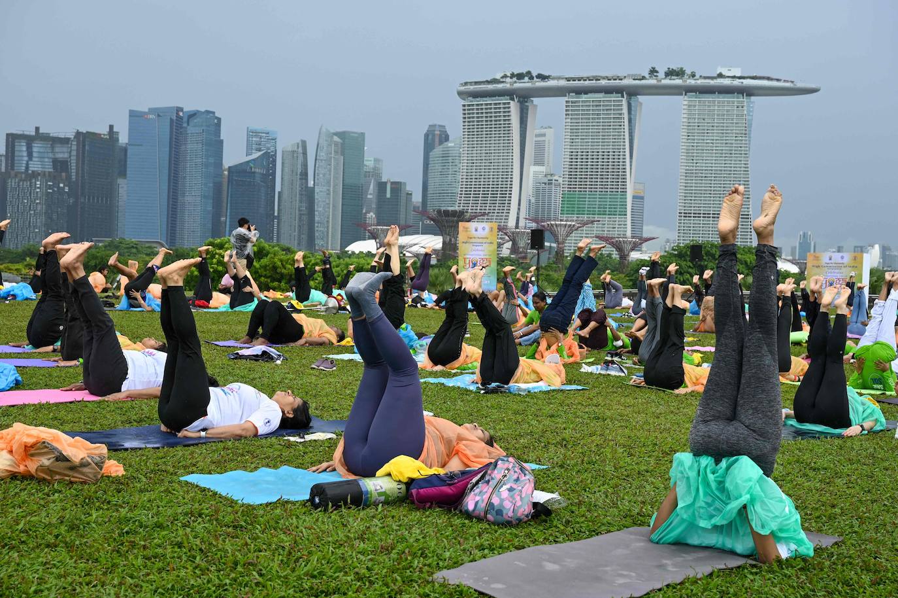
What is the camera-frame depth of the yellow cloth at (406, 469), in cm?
444.9
